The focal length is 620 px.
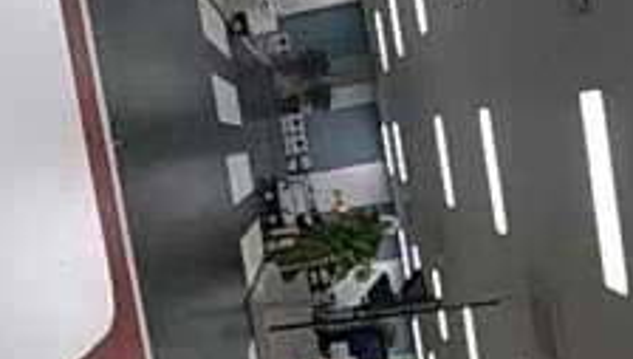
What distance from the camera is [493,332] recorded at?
24.908ft

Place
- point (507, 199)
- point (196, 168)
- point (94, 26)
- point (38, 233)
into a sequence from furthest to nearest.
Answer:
point (507, 199) > point (196, 168) > point (94, 26) > point (38, 233)

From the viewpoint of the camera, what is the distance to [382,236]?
9.791m

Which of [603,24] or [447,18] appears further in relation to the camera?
[447,18]

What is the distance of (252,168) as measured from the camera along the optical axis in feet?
29.888

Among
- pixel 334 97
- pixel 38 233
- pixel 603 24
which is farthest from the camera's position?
pixel 334 97

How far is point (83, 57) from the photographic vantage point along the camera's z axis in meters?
2.920

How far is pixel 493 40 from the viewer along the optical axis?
19.363 feet

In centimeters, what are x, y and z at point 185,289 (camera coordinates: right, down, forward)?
(-92.4, 77.4, 421.2)

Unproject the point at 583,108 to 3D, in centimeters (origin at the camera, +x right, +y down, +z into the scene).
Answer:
(164.6, -44.2, 416.5)

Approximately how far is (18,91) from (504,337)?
7210mm

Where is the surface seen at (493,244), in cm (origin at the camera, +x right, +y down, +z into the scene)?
(187.6, 71.0, 704.7)

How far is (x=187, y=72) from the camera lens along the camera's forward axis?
549.7 centimetres

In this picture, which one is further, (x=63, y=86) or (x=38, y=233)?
(x=63, y=86)

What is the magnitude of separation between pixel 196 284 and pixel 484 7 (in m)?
3.694

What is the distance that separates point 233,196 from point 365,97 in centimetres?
439.9

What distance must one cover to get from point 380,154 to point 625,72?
708.5 centimetres

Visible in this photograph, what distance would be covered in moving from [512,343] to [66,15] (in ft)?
18.689

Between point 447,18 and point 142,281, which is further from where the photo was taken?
point 447,18

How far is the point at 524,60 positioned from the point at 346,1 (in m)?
5.503

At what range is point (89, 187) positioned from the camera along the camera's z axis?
0.572 meters

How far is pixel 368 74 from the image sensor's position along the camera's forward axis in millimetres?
10499

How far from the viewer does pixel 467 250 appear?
330.23 inches
